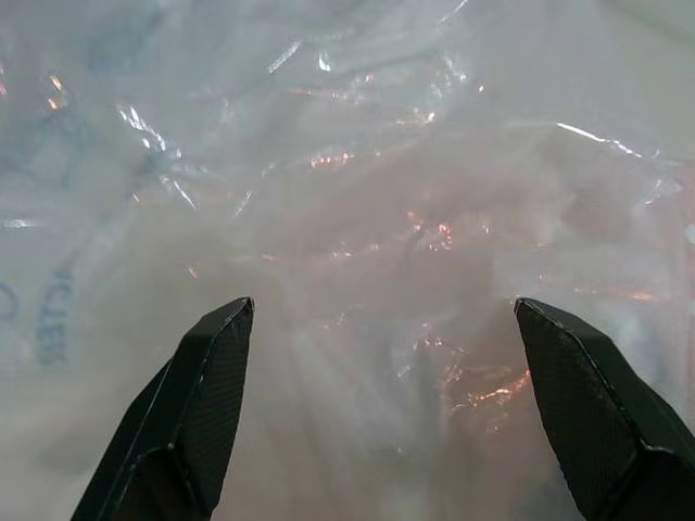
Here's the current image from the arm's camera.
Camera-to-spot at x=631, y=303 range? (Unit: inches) 4.2 inches.
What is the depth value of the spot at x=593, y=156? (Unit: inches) 4.8 inches.
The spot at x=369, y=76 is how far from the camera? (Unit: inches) 5.4 inches.
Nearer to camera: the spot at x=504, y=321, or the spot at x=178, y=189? The spot at x=504, y=321.
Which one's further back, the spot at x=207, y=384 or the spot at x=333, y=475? The spot at x=333, y=475.
